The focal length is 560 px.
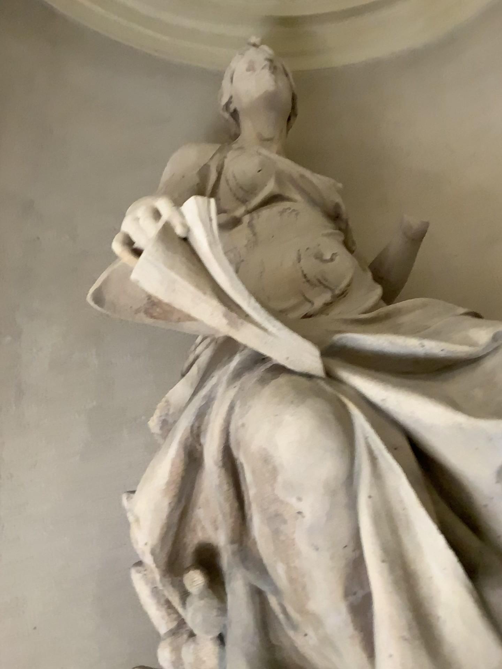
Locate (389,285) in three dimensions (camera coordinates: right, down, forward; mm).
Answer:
(551, -192, 2234)

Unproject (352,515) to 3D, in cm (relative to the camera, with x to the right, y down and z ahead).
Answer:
(21, 38, 117)

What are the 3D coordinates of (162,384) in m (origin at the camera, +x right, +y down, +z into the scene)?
(-0.38, 0.22, 2.38)

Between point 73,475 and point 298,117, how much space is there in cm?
245

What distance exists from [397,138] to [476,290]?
106 centimetres

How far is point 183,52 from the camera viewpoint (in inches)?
136

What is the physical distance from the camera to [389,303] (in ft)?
6.72

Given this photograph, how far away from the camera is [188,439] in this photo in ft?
4.48

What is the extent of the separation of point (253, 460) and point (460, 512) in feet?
1.68

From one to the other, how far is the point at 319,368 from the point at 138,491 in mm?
541

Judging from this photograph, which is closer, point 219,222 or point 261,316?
point 261,316

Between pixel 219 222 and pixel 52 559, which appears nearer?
pixel 52 559

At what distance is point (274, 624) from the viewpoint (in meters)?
1.45

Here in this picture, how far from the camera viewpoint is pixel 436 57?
338cm

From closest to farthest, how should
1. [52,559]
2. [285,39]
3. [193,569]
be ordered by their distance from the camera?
[193,569] → [52,559] → [285,39]

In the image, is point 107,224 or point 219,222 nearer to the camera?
point 219,222

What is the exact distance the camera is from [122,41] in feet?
10.6

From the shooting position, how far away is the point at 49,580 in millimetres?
1840

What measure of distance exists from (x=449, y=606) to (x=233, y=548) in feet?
1.82

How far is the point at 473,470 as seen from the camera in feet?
4.03

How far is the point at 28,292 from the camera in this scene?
221 centimetres

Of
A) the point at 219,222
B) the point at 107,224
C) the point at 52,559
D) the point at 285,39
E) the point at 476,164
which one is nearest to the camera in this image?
the point at 52,559

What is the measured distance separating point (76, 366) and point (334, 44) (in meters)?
2.74
